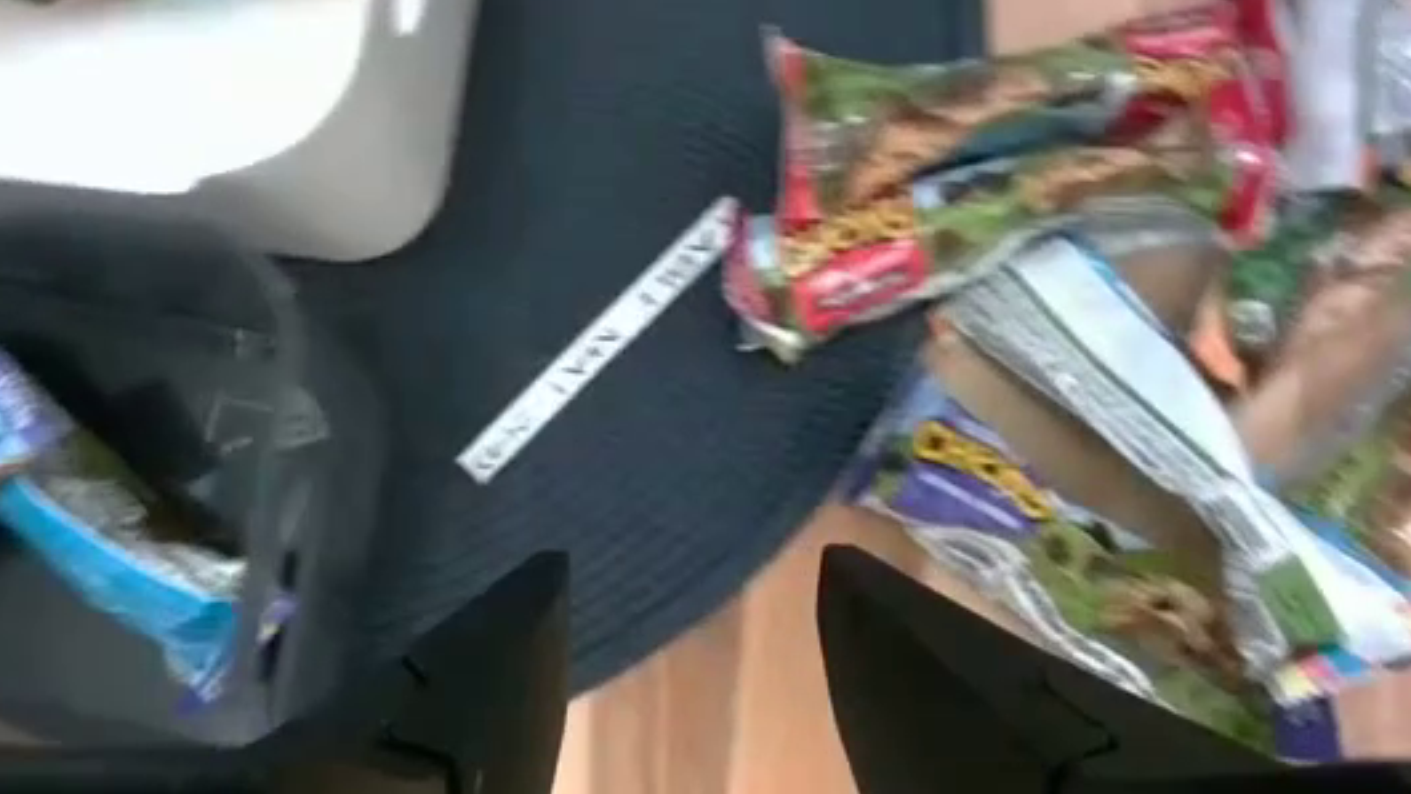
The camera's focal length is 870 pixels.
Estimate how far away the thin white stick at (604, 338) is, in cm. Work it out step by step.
Actual size ≈ 9.8 cm
Opposite edges: (466, 472), (738, 210)
Size in the image = √((738 - 466)² + (472 - 210)²) = 378 px
Distance from the camera = focal length × actual size / size in the image = 870 × 9.8 / 378 = 22.6 cm
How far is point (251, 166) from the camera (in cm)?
14.8
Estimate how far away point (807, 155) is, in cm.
20.0
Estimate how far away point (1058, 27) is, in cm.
22.4
